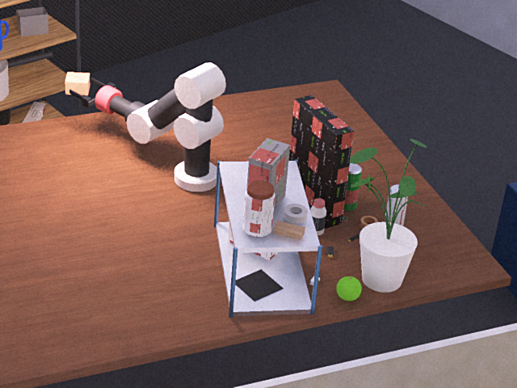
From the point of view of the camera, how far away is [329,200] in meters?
3.152

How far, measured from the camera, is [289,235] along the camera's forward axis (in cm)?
280.5

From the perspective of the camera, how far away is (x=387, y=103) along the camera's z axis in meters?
5.691

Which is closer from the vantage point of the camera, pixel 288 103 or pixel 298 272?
pixel 298 272

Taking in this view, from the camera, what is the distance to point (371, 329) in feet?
14.081

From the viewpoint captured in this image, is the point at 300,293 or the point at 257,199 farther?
the point at 300,293

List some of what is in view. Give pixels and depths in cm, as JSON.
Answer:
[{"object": "bottle", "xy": [318, 215], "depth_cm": 313.9}]

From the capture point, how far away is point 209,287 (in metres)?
2.963

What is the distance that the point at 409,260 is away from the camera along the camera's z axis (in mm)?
2947

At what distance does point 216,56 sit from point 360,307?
3.231 m

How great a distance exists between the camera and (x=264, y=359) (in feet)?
13.519

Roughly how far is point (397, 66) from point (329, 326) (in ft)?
6.949

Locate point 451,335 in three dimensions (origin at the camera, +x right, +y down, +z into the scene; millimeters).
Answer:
(714, 522, 4296)

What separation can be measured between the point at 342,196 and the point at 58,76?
1679mm

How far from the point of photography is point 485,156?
5.343 meters

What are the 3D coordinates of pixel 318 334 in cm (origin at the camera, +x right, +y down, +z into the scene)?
(22.1, 51.4, 425.0)

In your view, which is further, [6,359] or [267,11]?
[267,11]

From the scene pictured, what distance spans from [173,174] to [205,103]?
297mm
